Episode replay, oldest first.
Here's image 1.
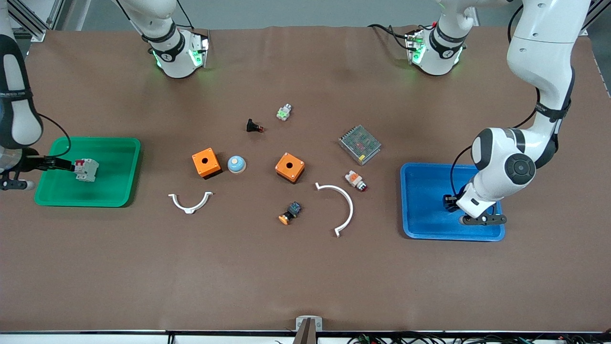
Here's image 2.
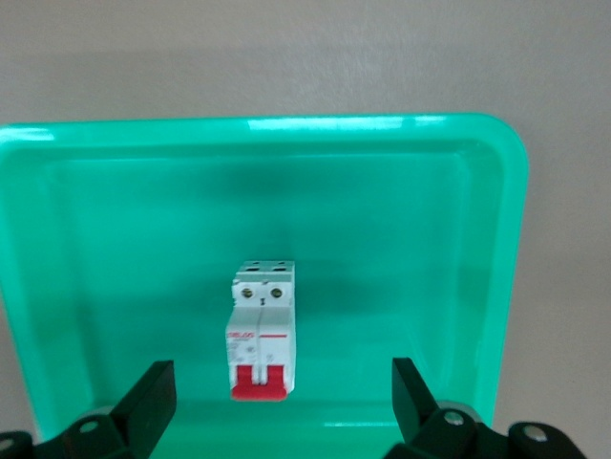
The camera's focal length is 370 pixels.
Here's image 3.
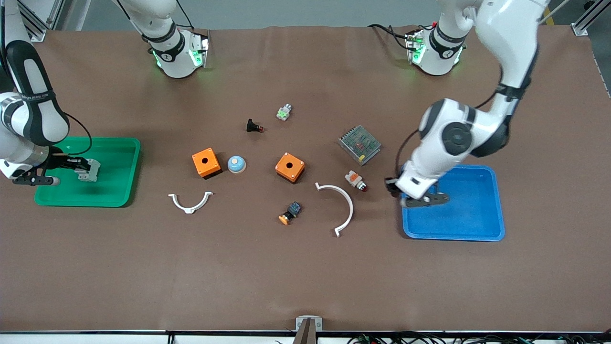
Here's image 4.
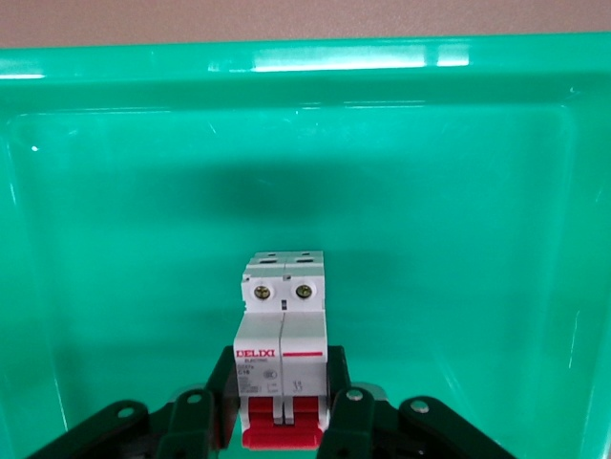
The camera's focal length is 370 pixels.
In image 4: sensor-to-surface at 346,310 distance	20.6 centimetres
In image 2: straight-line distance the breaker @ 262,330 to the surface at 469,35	21.1 centimetres
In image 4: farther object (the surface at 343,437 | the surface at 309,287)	the surface at 309,287
